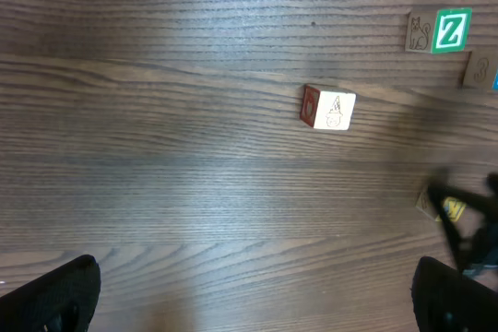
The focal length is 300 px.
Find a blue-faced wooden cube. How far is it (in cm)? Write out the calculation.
Location: (497, 68)
Endpoints: (496, 88), (497, 51)
Span in the image = sqrt((497 - 496)^2 + (88 - 51)^2) = 37 px
Real span: about 3.1 cm
Distance from the camera = focal length * real span / span in the image = 300 * 3.1 / 37 = 25.1 cm
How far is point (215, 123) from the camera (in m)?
0.24
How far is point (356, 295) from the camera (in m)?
0.38
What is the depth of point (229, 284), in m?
0.32
